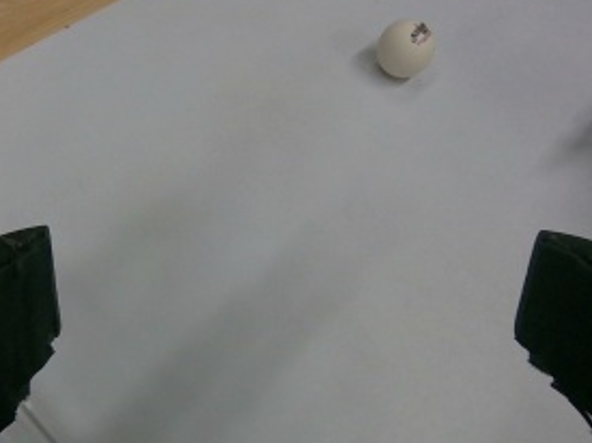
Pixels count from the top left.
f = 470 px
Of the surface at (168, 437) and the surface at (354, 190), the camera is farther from the surface at (354, 190).
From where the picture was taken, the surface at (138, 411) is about 8.4 inches away.
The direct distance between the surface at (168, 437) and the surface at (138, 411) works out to 0.7 inches.
